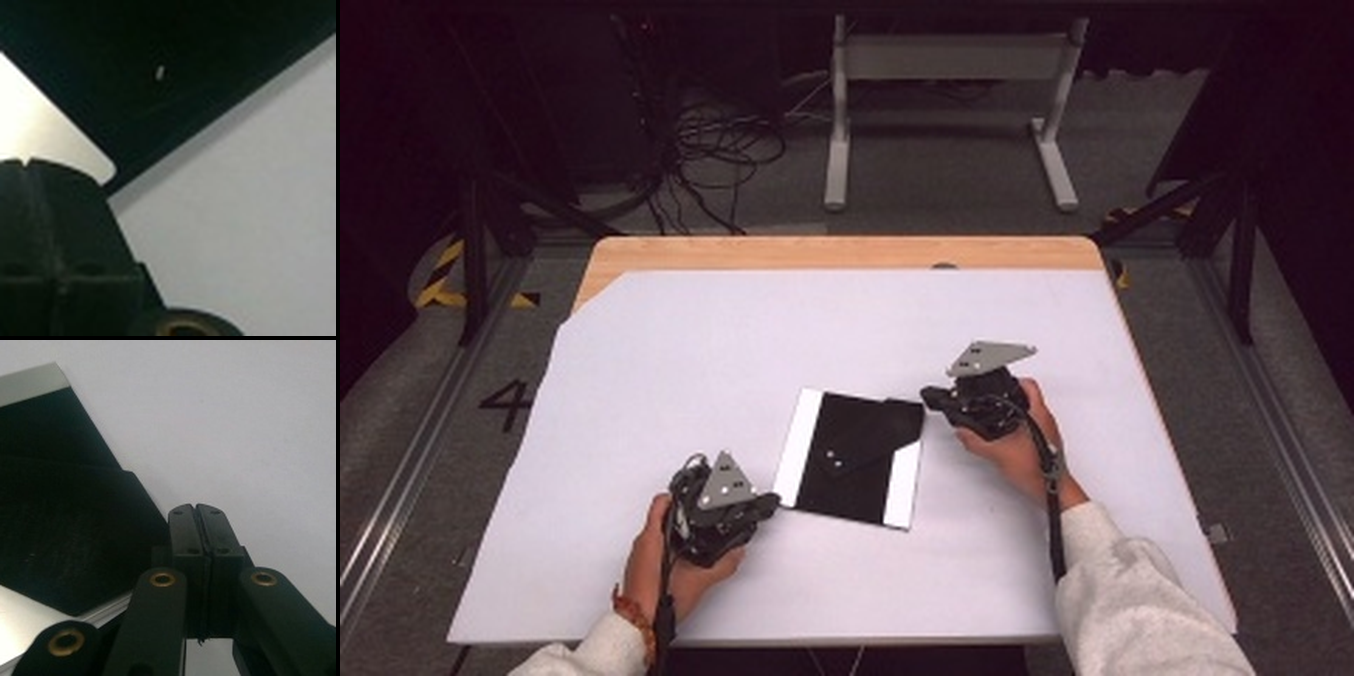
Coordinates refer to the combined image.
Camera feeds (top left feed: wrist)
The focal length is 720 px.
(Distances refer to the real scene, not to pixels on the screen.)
What's the length of the vector from the spot at pixel (81, 144) to the spot at pixel (85, 201)? Use a full sentence.
=> The spot at pixel (85, 201) lies at a distance from the spot at pixel (81, 144) of about 0.026 m.
which is nearer, the spot at pixel (234, 271) or the spot at pixel (114, 227)
Use a full sentence.
=> Of the spot at pixel (114, 227) and the spot at pixel (234, 271), the one nearer the lens is the spot at pixel (114, 227).
quick q: the spot at pixel (174, 14) farther from cam than the spot at pixel (81, 144)?
=> Yes.
Give me the depth of the spot at pixel (48, 168). Use a full sentence.
=> In camera coordinates, the spot at pixel (48, 168) has a depth of 0.105 m.
is the spot at pixel (85, 201) behind the spot at pixel (314, 148) depth-wise
=> No.
